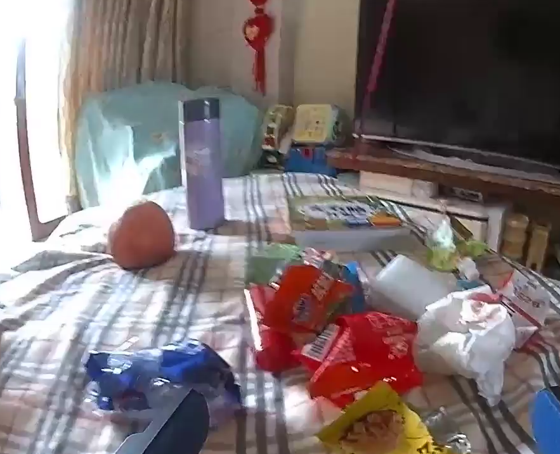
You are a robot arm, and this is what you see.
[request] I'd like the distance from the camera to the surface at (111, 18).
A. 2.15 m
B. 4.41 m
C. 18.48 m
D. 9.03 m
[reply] A.
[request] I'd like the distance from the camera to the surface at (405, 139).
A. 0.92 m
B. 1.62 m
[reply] B.
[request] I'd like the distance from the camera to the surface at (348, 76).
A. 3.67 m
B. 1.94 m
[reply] B.
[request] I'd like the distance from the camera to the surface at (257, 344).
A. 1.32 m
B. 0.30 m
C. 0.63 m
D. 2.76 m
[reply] B.
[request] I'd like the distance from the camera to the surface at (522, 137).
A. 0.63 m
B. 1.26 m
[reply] B.
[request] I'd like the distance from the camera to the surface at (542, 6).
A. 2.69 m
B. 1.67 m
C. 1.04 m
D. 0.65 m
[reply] C.
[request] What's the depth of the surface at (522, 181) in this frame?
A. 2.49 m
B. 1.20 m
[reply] B.
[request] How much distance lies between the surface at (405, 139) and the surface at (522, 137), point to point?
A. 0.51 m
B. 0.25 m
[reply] A.
